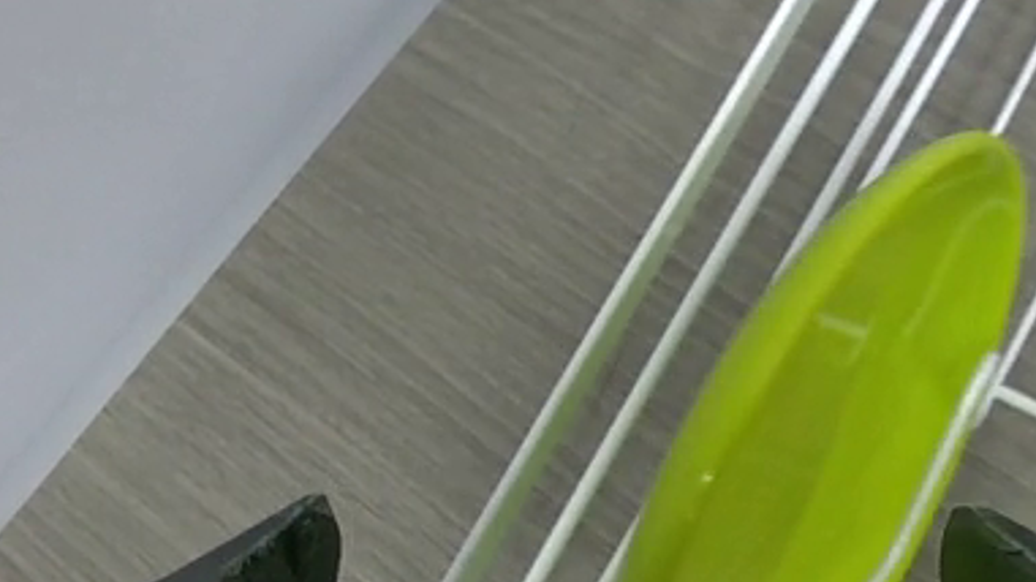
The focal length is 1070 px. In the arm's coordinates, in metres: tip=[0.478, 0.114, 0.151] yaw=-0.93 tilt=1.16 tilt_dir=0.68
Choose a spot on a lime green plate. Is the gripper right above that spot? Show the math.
Lime green plate: at (808, 504)
Where the gripper would land: (650, 531)
Gap right in the picture ≈ 0.025 m
Gap up in the picture ≈ 0.011 m
Picture right, in the arm's axes = (cos(yaw), sin(yaw)) = (cos(-0.93), sin(-0.93)) = (0.598, -0.802)
Picture up, in the arm's axes = (-sin(yaw), cos(yaw)) = (0.802, 0.598)
Move = gap right × picture right + gap up × picture up = 0.025 × (0.598, -0.802) + 0.011 × (0.802, 0.598) = (0.024, -0.013) m
Goal = tip + move = (0.478, 0.114) + (0.024, -0.013) = (0.502, 0.101) m
Distance to move = √(0.024² + (-0.013)²) = 0.027 m
Lined up (within 0.02 m)? 0.027 ≥ 0.02, so no
